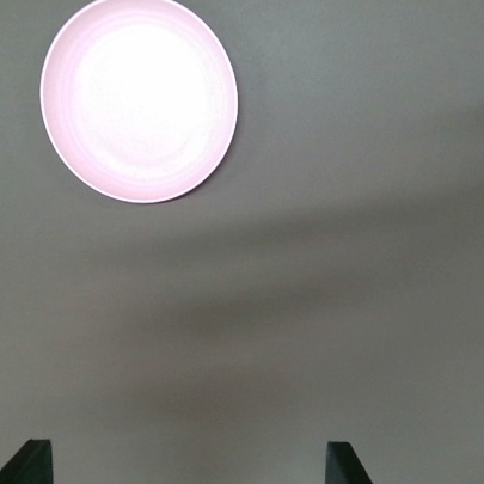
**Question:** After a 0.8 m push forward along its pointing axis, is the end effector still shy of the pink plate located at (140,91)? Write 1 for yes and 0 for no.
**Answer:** 0

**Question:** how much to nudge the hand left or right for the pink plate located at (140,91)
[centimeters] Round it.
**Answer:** It's 7 cm left.

